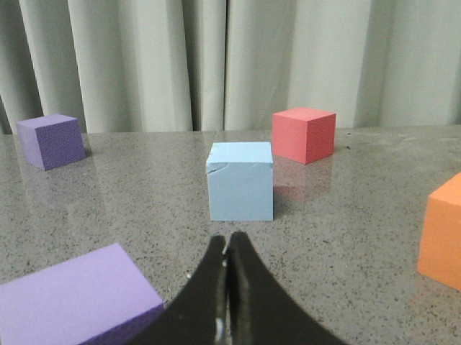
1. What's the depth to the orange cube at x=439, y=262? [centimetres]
24.5 centimetres
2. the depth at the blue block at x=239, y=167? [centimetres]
32.0 centimetres
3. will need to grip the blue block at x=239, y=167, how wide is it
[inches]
2.3 inches
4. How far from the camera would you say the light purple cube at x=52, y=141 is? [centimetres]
48.0 centimetres
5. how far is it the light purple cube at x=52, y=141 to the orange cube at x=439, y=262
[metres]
0.459 metres
